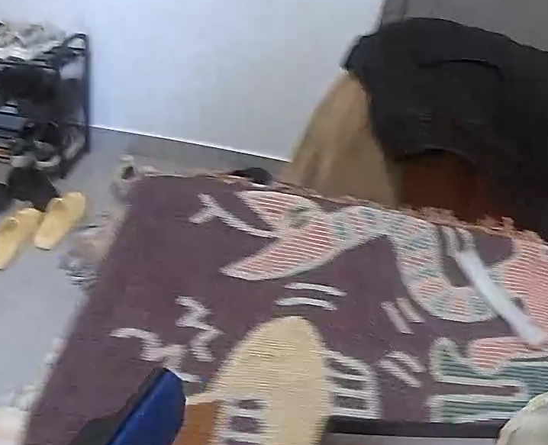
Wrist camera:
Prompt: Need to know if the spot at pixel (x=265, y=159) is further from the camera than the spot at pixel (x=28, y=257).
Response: yes

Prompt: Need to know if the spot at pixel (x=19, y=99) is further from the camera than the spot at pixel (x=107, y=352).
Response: yes

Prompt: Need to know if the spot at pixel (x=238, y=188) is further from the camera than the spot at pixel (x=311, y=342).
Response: yes

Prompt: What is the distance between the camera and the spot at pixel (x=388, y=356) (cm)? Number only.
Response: 32.3

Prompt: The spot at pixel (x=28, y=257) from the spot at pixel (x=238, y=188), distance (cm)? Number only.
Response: 120.0

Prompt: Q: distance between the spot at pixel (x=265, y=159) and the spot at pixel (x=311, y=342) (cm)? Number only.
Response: 156.6

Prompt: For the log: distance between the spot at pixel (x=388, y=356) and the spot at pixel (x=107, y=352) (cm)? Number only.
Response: 19.7

